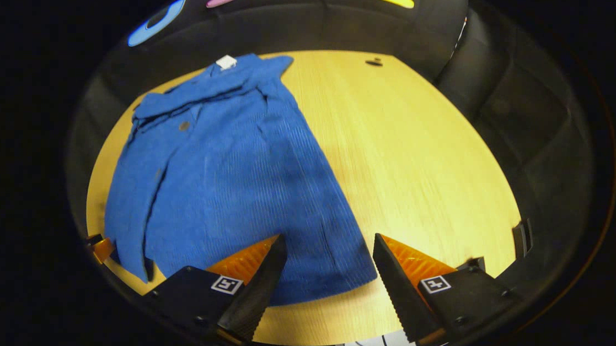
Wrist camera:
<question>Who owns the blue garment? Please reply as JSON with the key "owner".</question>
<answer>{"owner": "can't tell from the photo"}</answer>
<question>Let me know the depth of the surface at (462,254). No need to be exact. Spell it out.</question>
<answer>fourteen centimetres</answer>
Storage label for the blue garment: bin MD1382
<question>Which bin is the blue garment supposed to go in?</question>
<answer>The blue garment should go in bin MD1382.</answer>
<question>In terms of depth, which comes first from the camera: the tag at pixel (226,61) or the surface at (283,117)?</question>
<answer>the surface at (283,117)</answer>
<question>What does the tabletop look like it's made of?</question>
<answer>Light-coloured wood</answer>
<question>Estimate how far from the lens the jacket at pixel (229,175) is. No need to be exact. Spell it out.</question>
<answer>twenty centimetres</answer>
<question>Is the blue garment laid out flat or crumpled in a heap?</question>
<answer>Laid out flat</answer>
<question>the depth at the surface at (188,156)? No need to be exact. Spell it out.</question>
<answer>twenty-two centimetres</answer>
